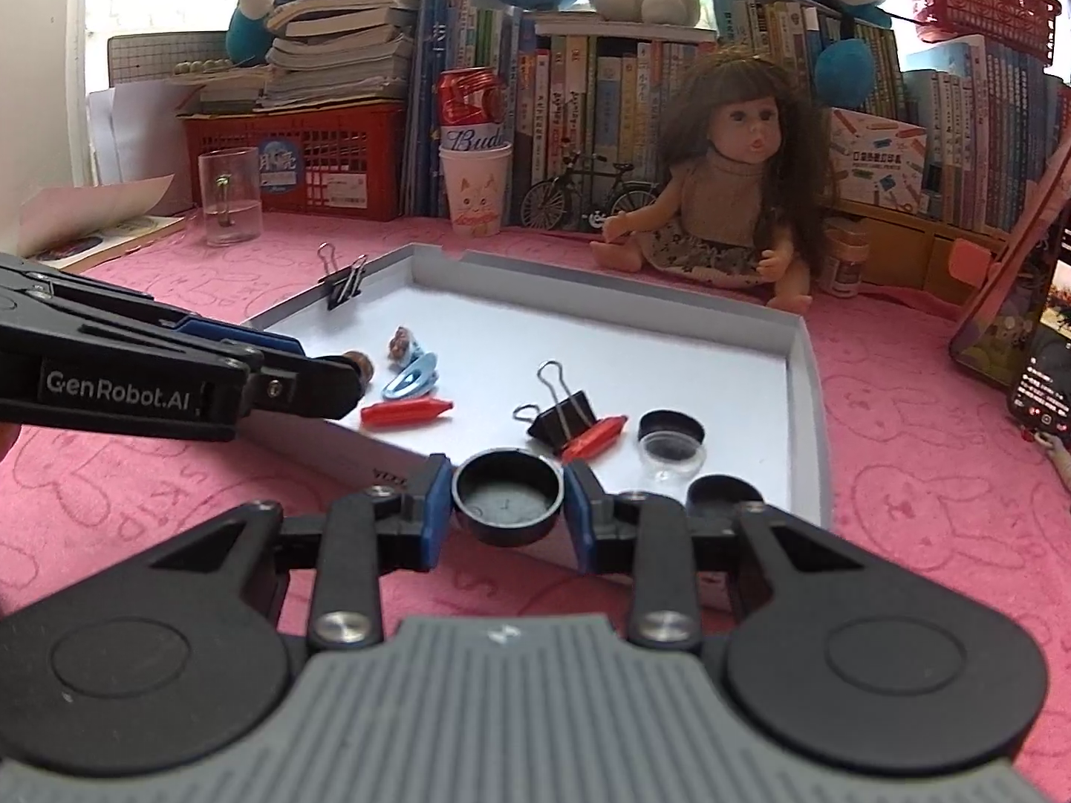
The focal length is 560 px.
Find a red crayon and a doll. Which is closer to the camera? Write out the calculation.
Red crayon: pixel (403, 411), depth ≈ 27.0 cm
Doll: pixel (742, 142), depth ≈ 43.9 cm
Depths: 27.0 < 43.9
Closer: red crayon
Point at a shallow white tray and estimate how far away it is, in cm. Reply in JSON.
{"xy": [639, 347], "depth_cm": 36.0}
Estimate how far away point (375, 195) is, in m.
0.67
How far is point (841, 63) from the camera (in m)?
0.46
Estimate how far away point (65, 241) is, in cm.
52.2
